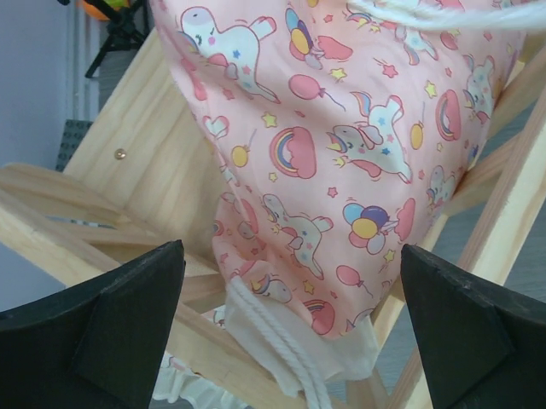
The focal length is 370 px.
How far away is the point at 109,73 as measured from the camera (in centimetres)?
56.0

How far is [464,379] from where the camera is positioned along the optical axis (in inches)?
3.49

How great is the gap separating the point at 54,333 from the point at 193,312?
0.122m

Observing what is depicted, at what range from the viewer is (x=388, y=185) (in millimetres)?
208

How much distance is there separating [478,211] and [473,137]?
0.751ft

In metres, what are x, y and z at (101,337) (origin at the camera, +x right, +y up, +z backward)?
(-0.040, -0.031, -0.088)

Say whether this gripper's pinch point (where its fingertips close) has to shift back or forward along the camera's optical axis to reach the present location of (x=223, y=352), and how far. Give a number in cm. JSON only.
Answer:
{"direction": "forward", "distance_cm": 2.4}

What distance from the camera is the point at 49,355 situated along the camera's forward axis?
0.071 m

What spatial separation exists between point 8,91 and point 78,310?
535 millimetres

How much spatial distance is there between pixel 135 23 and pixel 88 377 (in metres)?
0.558

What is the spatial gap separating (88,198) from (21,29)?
13.05 inches

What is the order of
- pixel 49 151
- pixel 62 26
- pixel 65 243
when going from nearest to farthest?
pixel 65 243 < pixel 49 151 < pixel 62 26

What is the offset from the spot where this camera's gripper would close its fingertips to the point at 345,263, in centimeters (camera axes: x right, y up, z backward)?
(3.5, -1.6, -6.4)

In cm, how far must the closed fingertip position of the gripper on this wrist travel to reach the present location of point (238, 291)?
6.4

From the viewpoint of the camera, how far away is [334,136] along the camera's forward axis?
20.5cm

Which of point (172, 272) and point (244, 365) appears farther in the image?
point (244, 365)

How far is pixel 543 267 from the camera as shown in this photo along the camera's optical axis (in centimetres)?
42.9

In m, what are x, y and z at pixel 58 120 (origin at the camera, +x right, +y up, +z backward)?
(-0.315, 0.124, -0.563)

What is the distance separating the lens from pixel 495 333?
0.245 feet

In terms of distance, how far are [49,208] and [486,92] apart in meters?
0.339

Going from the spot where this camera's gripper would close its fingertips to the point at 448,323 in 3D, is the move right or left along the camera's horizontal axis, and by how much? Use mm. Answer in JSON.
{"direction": "right", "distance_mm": 41}

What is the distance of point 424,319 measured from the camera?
0.117 m

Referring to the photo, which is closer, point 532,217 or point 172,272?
point 172,272

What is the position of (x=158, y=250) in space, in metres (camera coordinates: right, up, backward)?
(-0.040, -0.016, -0.132)

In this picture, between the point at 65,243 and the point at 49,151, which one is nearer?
the point at 65,243

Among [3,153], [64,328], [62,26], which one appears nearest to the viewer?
[64,328]

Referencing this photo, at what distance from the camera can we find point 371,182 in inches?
8.20
